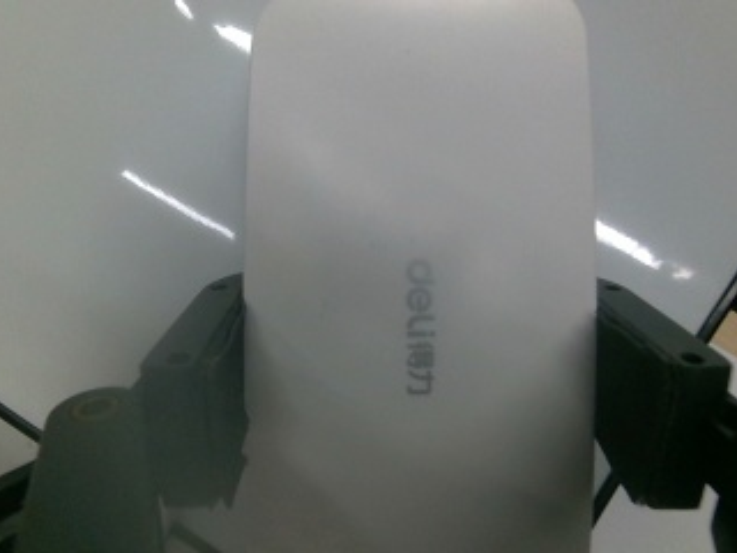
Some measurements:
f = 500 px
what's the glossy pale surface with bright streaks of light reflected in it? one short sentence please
it looks like a whiteboard.
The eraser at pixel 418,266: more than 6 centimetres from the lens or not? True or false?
True.
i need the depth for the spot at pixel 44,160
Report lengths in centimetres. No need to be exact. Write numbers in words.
Twelve centimetres.
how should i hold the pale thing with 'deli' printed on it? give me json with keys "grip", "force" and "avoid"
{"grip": "pinch it evenly by its two long sides", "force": "firm but not crushing", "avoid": "letting it tilt or slip"}
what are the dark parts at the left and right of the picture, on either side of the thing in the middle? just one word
gripper
